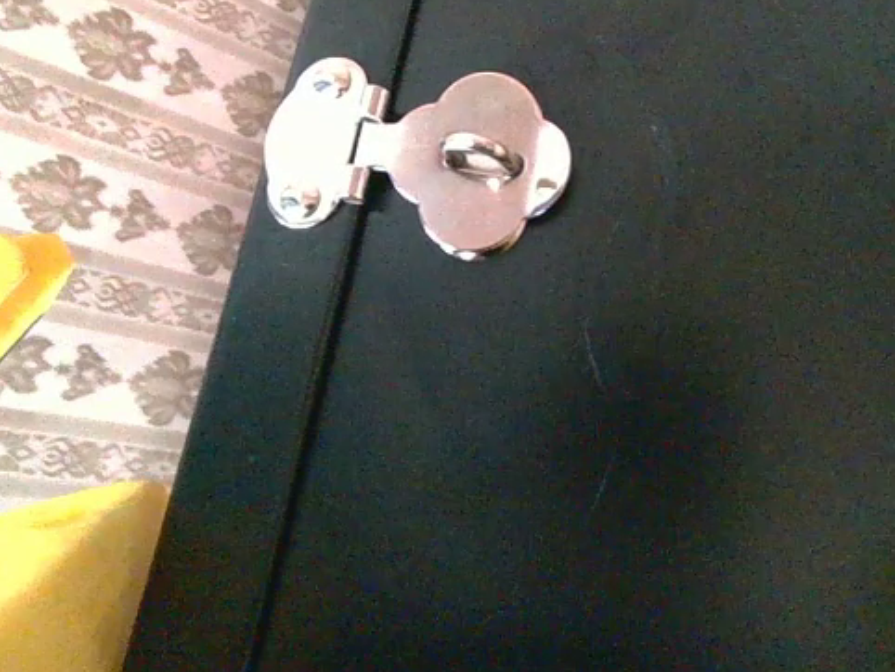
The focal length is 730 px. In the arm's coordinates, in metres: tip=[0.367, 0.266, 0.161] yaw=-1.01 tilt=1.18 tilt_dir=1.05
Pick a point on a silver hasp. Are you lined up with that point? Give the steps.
Silver hasp: pixel (433, 160)
Going straight down, the gripper lands at: (512, 509)
Gap right in the image ≈ 0.016 m (measured parallel to the ground, though from here the point appears left of the landing spot)
Gap up in the image ≈ 0.035 m
Image right, in the arm's axes = (cos(yaw), sin(yaw)) = (cos(-1.01), sin(-1.01)) = (0.532, -0.847)
Image up, in the arm's axes = (-sin(yaw), cos(yaw)) = (0.847, 0.532)
Move = gap right × image right + gap up × image up = 0.016 × (0.532, -0.847) + 0.035 × (0.847, 0.532) = (0.038, 0.005) m
Goal = tip + move = (0.367, 0.266) + (0.038, 0.005) = (0.405, 0.271) m
Length of the move = √(0.038² + 0.005²) = 0.038 m
Lined up (within 0.02 m)? 0.038 ≥ 0.02, so no
